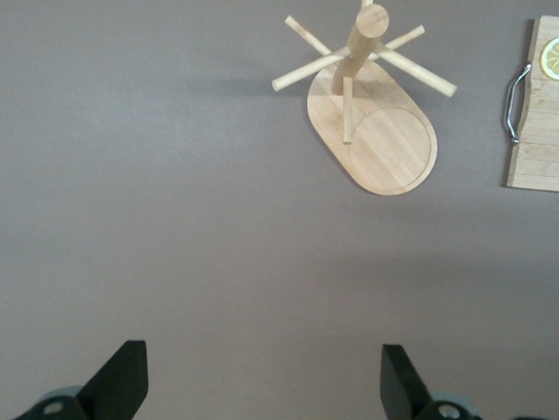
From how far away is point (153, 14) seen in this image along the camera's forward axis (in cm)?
57.6

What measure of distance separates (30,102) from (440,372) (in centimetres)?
75.7

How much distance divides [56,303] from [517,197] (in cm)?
73.6

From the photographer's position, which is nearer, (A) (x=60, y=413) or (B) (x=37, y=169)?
(A) (x=60, y=413)

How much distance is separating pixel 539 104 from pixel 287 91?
362 mm

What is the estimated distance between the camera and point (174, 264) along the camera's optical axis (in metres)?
0.622

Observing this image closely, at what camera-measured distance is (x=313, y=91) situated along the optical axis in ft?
1.875

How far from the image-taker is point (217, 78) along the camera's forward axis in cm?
58.3

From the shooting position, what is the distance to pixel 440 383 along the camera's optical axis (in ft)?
2.070

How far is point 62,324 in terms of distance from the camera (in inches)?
25.29

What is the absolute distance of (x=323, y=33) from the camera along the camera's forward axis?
0.570 meters

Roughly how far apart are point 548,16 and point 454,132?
19.4cm

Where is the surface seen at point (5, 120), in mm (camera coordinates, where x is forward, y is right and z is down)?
(603, -409, -133)

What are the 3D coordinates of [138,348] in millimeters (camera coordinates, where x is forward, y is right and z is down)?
(141, -50, 49)

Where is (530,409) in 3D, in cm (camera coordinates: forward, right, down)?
(63.2, 41.2, 32.6)

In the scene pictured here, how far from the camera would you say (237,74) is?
22.90 inches

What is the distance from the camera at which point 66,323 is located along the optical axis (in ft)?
2.106

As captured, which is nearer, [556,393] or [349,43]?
[349,43]

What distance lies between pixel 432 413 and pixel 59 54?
66.6 centimetres

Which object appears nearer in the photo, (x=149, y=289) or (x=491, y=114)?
(x=491, y=114)

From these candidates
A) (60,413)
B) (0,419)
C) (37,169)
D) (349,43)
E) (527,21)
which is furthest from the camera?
(0,419)

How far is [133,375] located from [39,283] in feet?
1.963

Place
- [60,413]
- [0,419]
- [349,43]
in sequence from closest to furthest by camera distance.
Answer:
[60,413] < [349,43] < [0,419]
